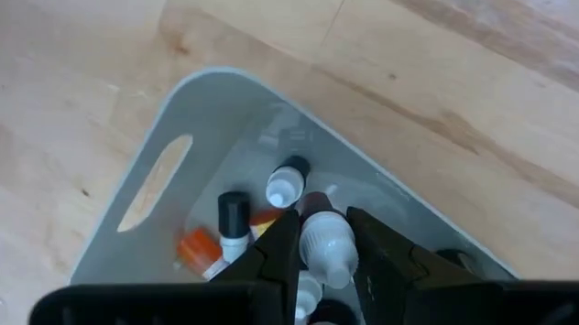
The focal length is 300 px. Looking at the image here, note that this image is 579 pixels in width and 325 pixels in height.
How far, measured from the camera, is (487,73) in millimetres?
146

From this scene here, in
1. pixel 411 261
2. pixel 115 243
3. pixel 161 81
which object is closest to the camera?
pixel 411 261

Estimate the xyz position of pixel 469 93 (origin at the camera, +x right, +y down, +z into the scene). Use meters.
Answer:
(0.092, -0.035, 0.150)

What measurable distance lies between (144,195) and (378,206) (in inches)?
6.20

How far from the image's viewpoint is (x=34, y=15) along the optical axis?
7.94 inches

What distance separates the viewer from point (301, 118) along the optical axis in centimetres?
17.0

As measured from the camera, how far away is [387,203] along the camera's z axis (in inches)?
6.60

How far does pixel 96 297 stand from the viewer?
35 mm

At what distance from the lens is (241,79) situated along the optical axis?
10.2 cm

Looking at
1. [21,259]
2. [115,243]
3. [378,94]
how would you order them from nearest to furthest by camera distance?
[115,243]
[378,94]
[21,259]

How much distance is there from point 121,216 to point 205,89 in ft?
0.215

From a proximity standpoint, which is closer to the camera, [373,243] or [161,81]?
[373,243]

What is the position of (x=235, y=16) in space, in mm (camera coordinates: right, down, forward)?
(-31, -83, 170)

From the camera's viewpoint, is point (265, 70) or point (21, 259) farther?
point (21, 259)

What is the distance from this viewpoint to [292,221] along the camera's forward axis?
3.63 inches

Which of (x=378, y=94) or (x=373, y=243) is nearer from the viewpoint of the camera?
(x=373, y=243)

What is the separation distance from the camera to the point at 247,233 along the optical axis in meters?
0.177

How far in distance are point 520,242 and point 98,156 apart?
0.887 feet

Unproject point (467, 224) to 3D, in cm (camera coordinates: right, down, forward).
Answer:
(9.8, 3.4, 16.1)

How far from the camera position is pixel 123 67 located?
19.3 cm

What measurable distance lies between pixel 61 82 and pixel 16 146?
0.227ft

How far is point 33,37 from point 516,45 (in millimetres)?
294

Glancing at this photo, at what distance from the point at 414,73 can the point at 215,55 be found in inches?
4.45
